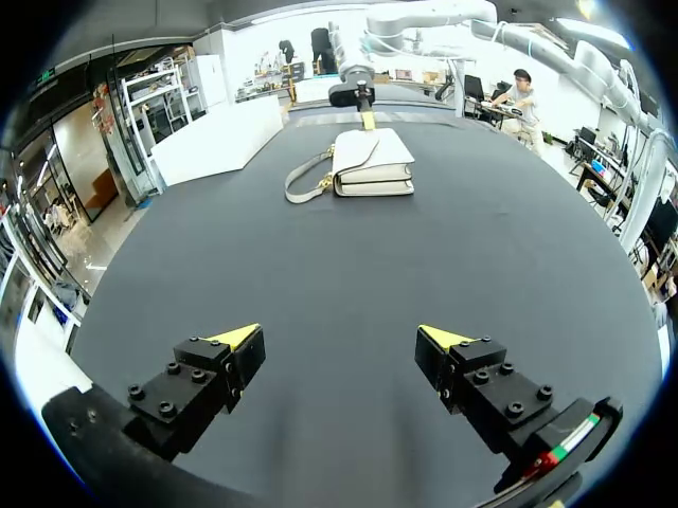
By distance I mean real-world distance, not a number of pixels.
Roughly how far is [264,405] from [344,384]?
79 mm

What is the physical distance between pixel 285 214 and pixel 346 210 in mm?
101

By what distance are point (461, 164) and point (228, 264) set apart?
0.54m

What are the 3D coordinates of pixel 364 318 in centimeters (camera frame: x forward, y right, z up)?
(22.3, 2.7, -6.7)

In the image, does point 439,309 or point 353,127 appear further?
point 353,127

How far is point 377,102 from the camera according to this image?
1.11 metres

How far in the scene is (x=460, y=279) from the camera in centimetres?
24.2

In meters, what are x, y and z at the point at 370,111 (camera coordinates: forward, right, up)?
(0.449, 0.074, 0.331)

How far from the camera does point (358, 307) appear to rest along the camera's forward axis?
0.764 ft

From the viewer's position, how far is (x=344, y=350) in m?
0.20

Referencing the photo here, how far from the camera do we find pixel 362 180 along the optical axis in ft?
1.18

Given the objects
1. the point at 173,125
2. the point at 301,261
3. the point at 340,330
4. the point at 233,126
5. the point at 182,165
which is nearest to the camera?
the point at 340,330

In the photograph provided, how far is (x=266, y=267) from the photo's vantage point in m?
0.28

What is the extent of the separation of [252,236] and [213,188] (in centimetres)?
26.2

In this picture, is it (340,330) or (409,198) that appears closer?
(340,330)

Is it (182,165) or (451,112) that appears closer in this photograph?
(182,165)

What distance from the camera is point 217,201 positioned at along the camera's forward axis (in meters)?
0.42

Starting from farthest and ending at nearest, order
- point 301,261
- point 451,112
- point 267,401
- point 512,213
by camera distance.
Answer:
point 451,112 > point 512,213 > point 301,261 > point 267,401

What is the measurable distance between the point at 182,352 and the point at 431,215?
349mm

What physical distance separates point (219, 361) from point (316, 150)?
0.58 meters

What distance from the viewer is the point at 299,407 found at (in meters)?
0.16

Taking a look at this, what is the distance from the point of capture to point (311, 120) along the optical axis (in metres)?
0.85

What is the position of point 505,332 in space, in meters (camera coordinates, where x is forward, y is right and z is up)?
(0.185, 0.185, -0.089)
